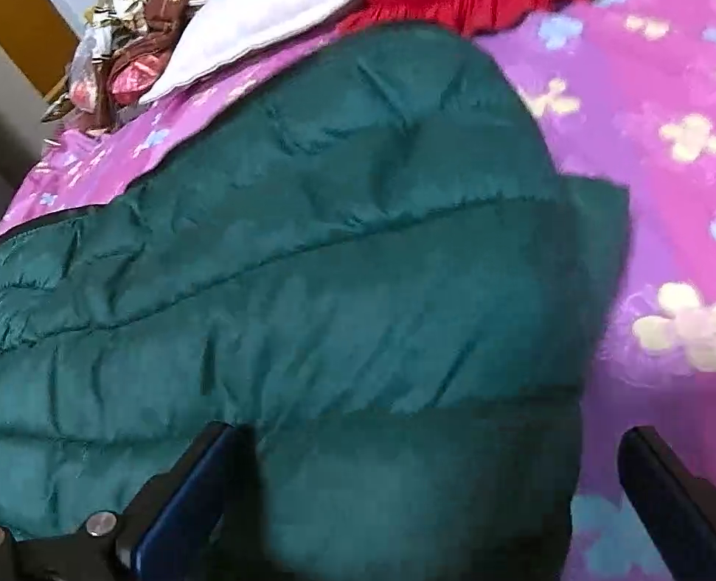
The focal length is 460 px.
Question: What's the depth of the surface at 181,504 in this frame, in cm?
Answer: about 9 cm

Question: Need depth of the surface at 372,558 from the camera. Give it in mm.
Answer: about 99 mm

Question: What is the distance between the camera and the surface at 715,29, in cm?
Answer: about 21 cm

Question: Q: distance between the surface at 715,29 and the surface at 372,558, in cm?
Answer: about 37 cm

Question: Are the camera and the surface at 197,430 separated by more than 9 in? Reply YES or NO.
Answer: NO

